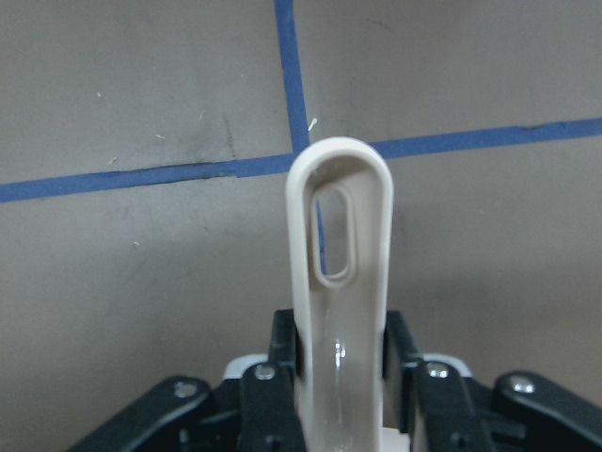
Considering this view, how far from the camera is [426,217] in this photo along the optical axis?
0.242 meters

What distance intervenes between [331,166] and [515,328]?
169mm

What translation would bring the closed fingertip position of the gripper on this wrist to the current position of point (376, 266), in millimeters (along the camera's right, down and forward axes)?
(11, -25, -15)

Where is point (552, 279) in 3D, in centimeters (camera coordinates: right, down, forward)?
(13.5, 3.0, 24.3)

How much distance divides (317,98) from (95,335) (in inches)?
7.00

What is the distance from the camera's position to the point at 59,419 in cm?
24.0

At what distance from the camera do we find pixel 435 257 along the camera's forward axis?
24.2 centimetres

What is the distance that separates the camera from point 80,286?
24.0cm

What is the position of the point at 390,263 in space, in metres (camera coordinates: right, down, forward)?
(0.045, 0.021, 0.242)

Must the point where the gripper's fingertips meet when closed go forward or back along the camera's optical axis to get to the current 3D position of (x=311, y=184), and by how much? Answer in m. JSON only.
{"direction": "back", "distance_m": 0.021}

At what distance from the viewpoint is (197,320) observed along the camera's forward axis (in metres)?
0.241

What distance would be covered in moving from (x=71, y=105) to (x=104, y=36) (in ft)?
0.139

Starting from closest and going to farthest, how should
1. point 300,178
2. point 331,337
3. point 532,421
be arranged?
point 532,421 < point 300,178 < point 331,337

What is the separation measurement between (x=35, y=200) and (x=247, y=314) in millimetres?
132

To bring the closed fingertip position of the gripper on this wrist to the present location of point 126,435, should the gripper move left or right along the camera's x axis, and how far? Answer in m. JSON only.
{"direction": "left", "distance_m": 0.047}

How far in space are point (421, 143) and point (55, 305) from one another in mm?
220

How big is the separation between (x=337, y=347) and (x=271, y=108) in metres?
0.138

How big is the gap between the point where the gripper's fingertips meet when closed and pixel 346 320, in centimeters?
0.5

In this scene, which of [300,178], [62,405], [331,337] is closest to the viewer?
[300,178]

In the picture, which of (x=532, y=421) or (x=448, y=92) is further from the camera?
(x=448, y=92)

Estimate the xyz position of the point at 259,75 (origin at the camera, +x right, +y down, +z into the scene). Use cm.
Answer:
(-2.7, -8.2, 24.1)

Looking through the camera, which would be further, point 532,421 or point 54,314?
point 54,314

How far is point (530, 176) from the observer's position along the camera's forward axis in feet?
0.795

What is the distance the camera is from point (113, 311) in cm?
24.0

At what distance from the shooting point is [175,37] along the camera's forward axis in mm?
241

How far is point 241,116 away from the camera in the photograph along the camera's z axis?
241 mm
